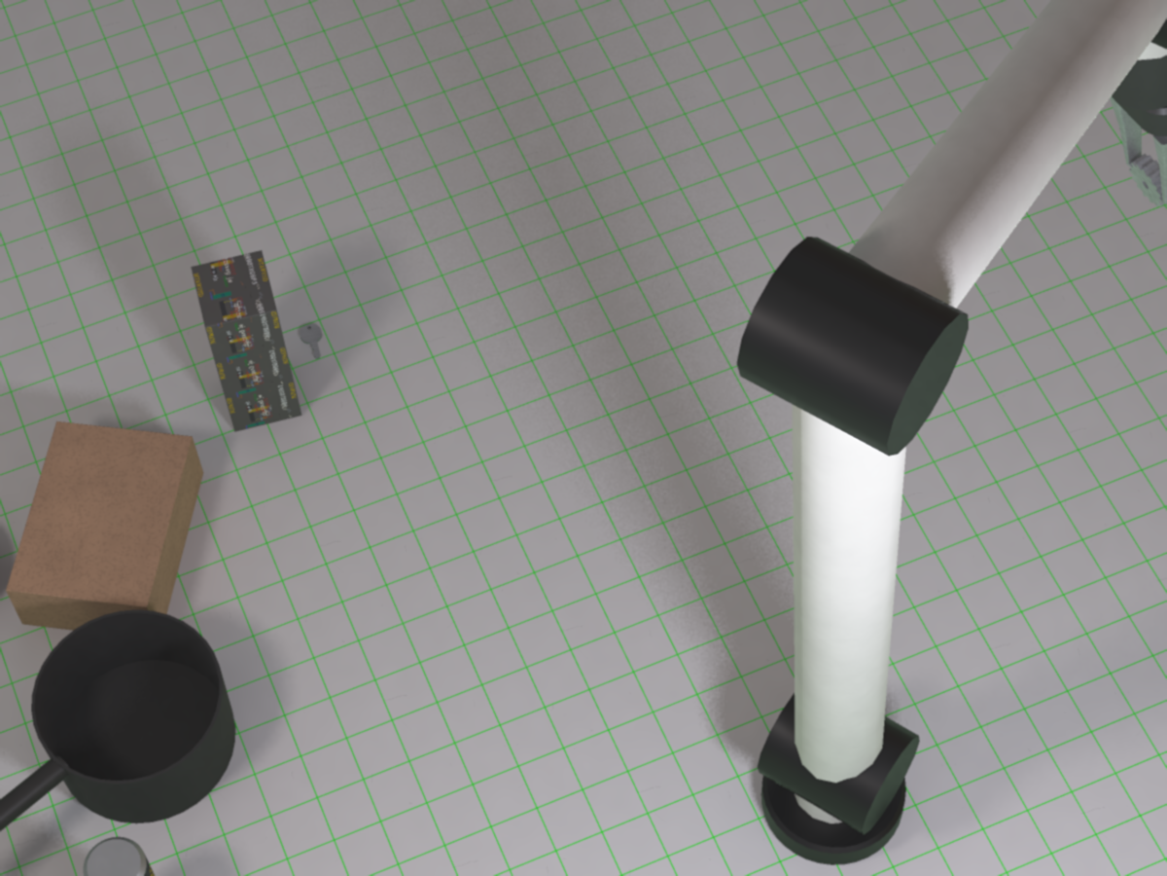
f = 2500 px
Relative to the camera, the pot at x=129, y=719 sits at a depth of 2.30 m.
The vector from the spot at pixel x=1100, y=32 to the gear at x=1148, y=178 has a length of 0.42 m.
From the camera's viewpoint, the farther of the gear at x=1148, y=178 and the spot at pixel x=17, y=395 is the spot at pixel x=17, y=395.
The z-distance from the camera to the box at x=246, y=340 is 2.34 m.
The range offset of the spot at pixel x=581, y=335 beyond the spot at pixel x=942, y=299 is 0.98 m.
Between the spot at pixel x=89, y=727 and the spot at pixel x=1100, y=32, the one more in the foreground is the spot at pixel x=1100, y=32.
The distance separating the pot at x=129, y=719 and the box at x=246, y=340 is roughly 0.37 m.
